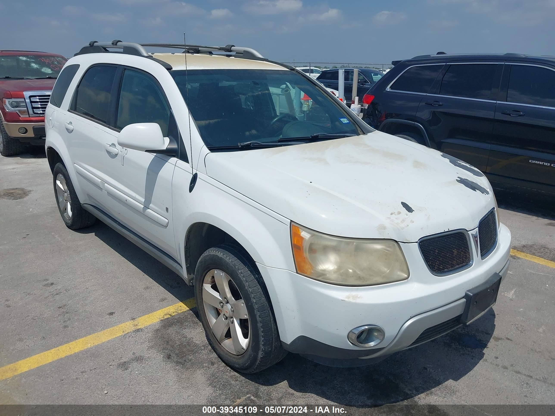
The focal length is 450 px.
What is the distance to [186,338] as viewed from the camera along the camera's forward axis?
310 centimetres

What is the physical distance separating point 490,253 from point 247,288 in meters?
1.45

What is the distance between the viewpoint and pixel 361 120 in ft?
12.6

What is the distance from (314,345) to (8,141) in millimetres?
8828

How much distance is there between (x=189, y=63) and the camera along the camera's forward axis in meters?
3.36

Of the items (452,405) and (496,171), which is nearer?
(452,405)

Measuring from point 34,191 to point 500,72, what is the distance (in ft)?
21.5

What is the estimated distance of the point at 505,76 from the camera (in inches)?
216

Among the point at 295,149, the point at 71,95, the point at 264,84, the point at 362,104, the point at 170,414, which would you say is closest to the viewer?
the point at 170,414

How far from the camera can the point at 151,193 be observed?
3172mm

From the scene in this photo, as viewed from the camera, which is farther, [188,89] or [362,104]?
[362,104]

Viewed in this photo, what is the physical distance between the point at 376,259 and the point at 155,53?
2.57 m

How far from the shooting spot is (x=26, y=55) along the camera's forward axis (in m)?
9.59

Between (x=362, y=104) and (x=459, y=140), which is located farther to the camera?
(x=362, y=104)

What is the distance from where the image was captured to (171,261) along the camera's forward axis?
3234mm

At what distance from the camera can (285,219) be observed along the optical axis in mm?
2254

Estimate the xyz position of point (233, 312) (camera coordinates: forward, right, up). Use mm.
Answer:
(2627, -259, -617)

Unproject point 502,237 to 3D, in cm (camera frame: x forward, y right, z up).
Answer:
(286, 144, -19)

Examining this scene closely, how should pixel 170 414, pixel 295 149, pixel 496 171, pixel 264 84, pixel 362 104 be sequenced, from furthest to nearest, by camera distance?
pixel 362 104, pixel 496 171, pixel 264 84, pixel 295 149, pixel 170 414

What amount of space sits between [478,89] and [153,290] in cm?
462

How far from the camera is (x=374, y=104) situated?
662cm

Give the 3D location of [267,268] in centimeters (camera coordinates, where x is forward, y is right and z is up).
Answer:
(229, -5, -31)

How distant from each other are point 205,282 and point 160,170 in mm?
842
